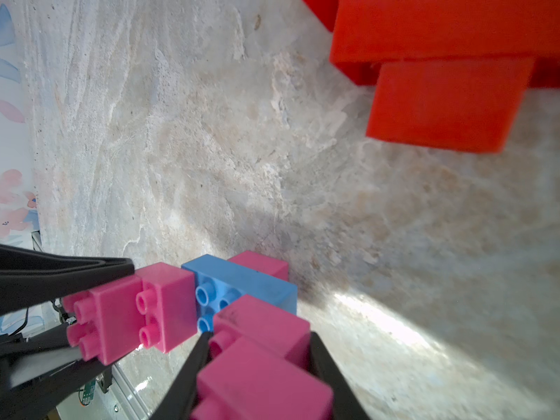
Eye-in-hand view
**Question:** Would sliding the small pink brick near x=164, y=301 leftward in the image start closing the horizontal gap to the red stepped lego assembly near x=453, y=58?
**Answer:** No

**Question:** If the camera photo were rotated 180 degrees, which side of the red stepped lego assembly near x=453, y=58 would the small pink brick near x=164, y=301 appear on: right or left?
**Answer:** Right

